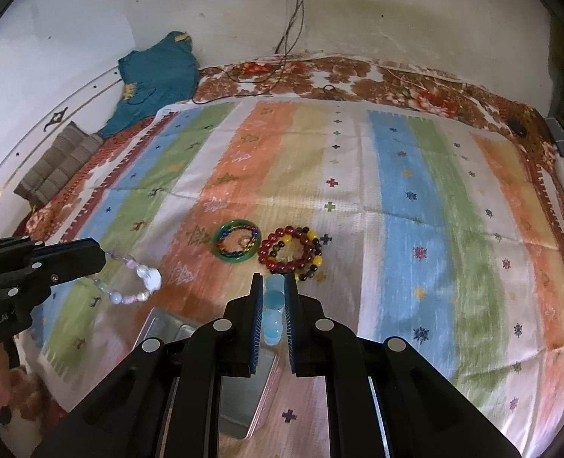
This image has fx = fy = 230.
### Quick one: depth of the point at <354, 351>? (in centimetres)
6.4 centimetres

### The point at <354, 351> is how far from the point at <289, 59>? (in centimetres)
100.8 centimetres

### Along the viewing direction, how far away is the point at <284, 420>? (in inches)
7.0 inches

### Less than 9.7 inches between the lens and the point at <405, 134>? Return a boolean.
false

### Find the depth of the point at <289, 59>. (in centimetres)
76.1 centimetres

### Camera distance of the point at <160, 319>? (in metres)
0.210 metres

